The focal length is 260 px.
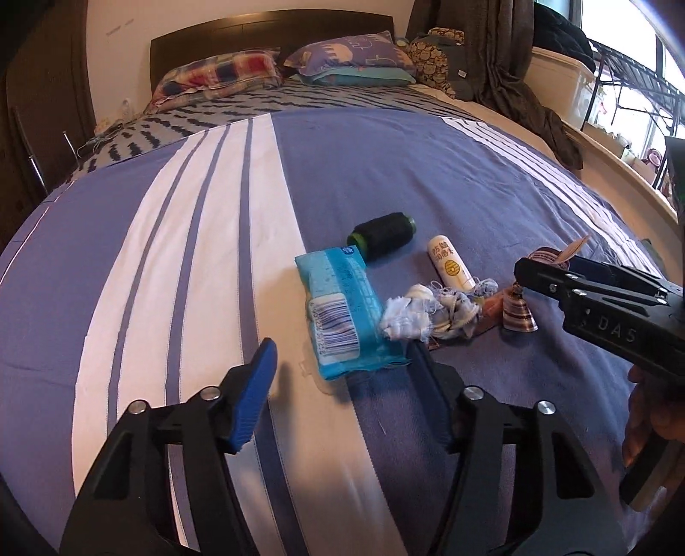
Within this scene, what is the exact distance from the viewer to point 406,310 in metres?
0.124

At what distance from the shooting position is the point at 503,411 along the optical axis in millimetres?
63

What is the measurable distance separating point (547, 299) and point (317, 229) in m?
0.206

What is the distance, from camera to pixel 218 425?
62 millimetres

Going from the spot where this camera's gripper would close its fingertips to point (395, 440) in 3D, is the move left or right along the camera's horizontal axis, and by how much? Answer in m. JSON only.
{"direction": "right", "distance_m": 0.026}

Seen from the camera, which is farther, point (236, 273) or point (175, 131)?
point (175, 131)

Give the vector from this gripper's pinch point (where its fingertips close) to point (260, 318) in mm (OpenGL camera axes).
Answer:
(-51, 9, -27)

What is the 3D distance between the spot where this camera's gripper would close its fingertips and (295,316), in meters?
0.042

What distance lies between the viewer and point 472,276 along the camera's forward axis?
18.8cm

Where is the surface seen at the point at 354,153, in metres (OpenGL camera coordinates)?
(0.015, 0.173, -0.343)

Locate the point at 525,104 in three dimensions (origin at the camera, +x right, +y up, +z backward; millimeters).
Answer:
(756, 716, -720)

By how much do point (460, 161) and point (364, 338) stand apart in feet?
1.227

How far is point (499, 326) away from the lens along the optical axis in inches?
6.16

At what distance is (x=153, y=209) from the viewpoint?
0.829 ft

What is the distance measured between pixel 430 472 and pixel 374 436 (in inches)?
1.41

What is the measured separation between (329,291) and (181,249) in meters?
0.156

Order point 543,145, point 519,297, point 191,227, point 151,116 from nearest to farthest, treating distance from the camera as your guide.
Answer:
point 519,297 → point 191,227 → point 543,145 → point 151,116

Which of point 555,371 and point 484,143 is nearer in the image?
point 555,371

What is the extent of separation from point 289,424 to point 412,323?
0.256 feet

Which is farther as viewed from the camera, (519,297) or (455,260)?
(455,260)

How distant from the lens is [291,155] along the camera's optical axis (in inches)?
13.14

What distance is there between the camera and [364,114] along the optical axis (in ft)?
1.720

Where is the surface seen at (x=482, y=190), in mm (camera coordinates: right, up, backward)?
(180, 111, -298)

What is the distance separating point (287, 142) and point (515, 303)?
1.256 feet

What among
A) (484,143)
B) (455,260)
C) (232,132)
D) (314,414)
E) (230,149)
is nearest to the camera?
(314,414)

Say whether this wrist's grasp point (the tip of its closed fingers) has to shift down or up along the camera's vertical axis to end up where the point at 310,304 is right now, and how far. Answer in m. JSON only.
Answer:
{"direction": "up", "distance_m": 0.020}

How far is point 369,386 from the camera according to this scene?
131 millimetres
